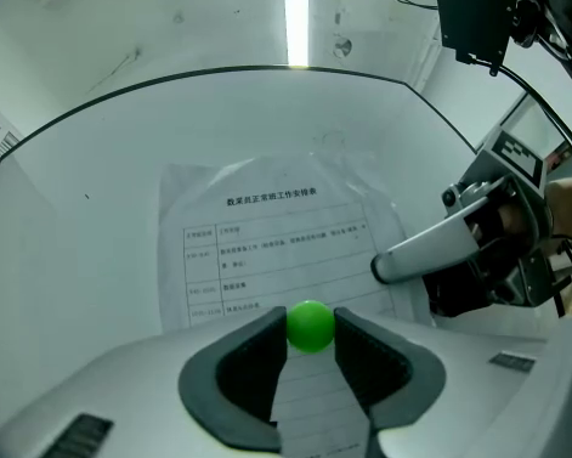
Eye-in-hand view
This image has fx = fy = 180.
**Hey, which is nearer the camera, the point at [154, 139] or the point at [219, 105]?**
The point at [154, 139], by the look of it.

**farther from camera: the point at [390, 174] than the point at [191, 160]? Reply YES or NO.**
YES

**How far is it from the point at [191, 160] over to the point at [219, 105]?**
approx 11.6 cm

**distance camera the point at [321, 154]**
It's 20.2 cm away.

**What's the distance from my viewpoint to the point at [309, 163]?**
I'd estimate 19.2 cm.

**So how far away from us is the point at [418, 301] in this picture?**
About 13.6 cm.

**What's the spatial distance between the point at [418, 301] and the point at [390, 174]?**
Roughly 15.7 cm in a straight line.

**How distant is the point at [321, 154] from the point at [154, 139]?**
Looks like 20.6 cm.

